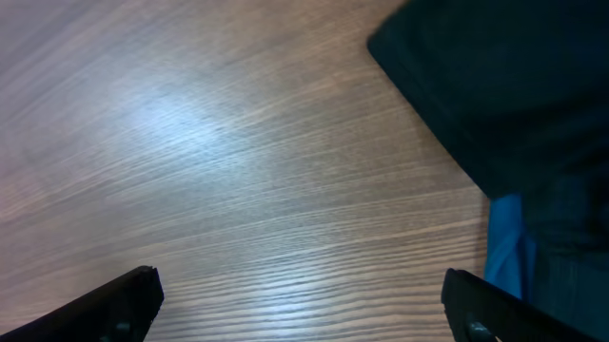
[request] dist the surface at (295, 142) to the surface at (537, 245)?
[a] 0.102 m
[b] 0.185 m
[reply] b
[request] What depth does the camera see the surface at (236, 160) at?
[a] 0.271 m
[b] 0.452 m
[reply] a
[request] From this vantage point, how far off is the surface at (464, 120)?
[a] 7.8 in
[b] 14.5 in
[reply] a
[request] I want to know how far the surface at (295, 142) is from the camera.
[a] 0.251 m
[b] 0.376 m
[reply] a
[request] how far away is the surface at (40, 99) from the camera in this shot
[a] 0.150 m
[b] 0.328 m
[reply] b
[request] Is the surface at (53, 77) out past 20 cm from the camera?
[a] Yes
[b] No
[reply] a
